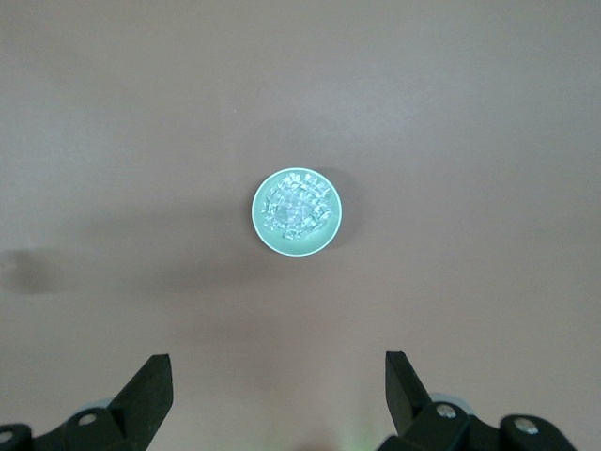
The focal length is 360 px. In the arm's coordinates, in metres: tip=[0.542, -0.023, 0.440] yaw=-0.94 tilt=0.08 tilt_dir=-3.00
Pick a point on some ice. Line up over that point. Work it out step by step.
Ice: pixel (297, 205)
Where the gripper would land: (302, 216)
Gap right in the picture ≈ -0.008 m
Gap up in the picture ≈ 0.017 m
Picture right, in the arm's axes = (cos(yaw), sin(yaw)) = (cos(-0.94), sin(-0.94)) = (0.590, -0.808)
Picture up, in the arm's axes = (-sin(yaw), cos(yaw)) = (0.808, 0.590)
Move = gap right × picture right + gap up × picture up = -0.008 × (0.590, -0.808) + 0.017 × (0.808, 0.590) = (0.009, 0.016) m
Target = tip + move = (0.542, -0.023) + (0.009, 0.016) = (0.551, -0.007) m
Length of the move = √(0.009² + 0.016²) = 0.018 m
Lined up already (within 0.02 m)? 0.018 < 0.02, so yes
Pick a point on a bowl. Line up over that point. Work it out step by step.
Bowl: pixel (257, 224)
Where the gripper would land: (302, 216)
Gap right in the picture ≈ -0.069 m
Gap up in the picture ≈ -0.009 m
Picture right, in the arm's axes = (cos(yaw), sin(yaw)) = (cos(-0.94), sin(-0.94)) = (0.590, -0.808)
Picture up, in the arm's axes = (-sin(yaw), cos(yaw)) = (0.808, 0.590)
Move = gap right × picture right + gap up × picture up = -0.069 × (0.590, -0.808) + (-0.009) × (0.808, 0.590) = (-0.048, 0.050) m
Target = tip + move = (0.542, -0.023) + (-0.048, 0.050) = (0.494, 0.027) m
Length of the move = √((-0.048)² + 0.050²) = 0.069 m
Lined up already (within 0.02 m)? 0.069 ≥ 0.02, so no
